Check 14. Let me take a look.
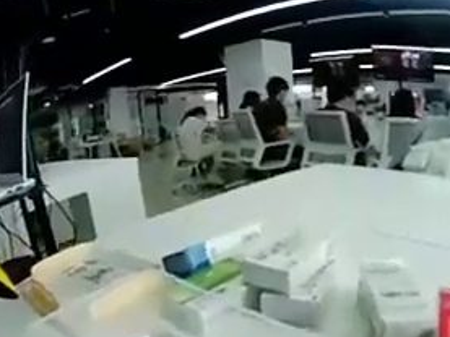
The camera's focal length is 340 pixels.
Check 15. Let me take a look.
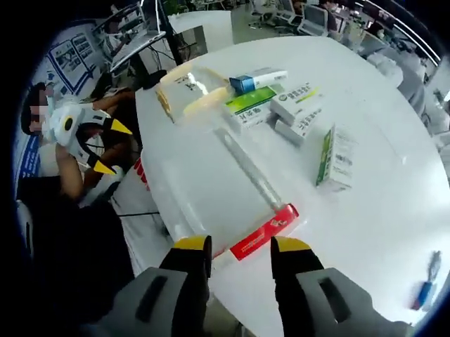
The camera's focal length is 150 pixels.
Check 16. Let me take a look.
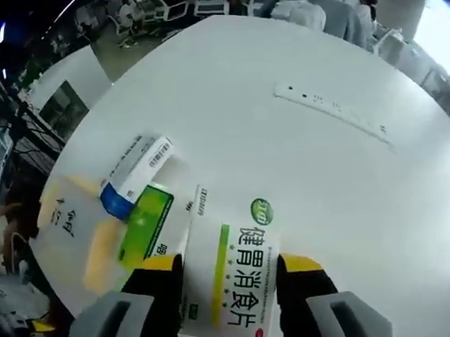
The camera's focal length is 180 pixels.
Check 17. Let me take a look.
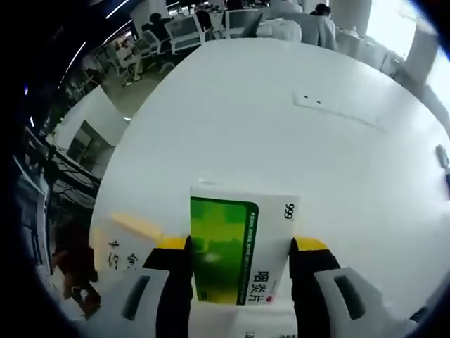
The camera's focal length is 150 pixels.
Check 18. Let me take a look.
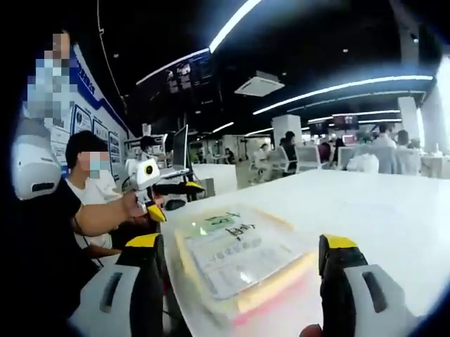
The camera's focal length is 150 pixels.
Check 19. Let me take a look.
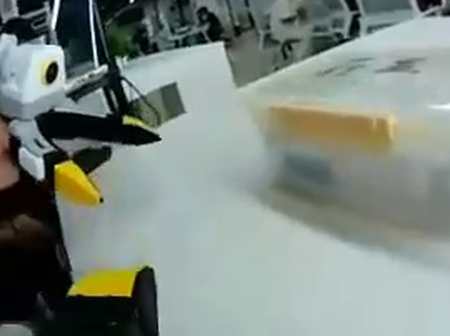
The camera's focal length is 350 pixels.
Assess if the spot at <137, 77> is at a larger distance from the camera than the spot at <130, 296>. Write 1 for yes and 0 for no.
1
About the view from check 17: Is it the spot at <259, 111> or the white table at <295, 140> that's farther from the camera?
the spot at <259, 111>
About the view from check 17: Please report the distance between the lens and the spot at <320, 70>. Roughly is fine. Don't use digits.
thirty-eight centimetres
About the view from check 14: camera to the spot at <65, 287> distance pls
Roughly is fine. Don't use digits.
forty-three centimetres
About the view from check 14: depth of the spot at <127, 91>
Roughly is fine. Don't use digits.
five hundred thirty-three centimetres
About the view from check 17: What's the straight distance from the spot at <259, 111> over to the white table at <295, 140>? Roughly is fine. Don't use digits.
ten centimetres
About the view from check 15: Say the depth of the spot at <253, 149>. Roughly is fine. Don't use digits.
twenty-eight centimetres
